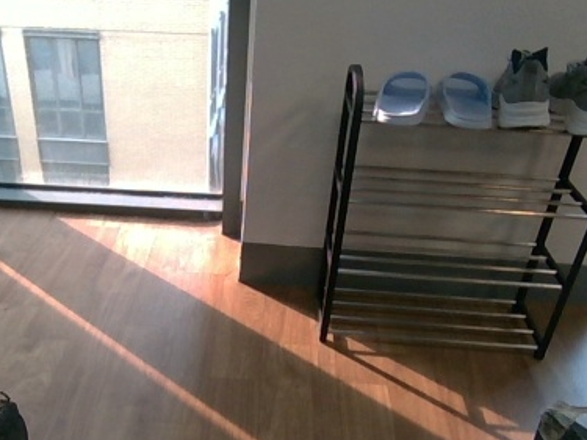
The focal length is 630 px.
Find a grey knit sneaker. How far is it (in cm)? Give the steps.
Pixel: (523, 85)
Edge pixels: (521, 50), (521, 127)
Span in pixels = 127 - 50 = 77 px
True span ≈ 13.2 cm
Distance = focal length × true span / span in pixels = 630 × 13.2 / 77 = 108.0 cm
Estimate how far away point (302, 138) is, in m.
1.24
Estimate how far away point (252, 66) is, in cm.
118.0
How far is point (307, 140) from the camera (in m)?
1.24
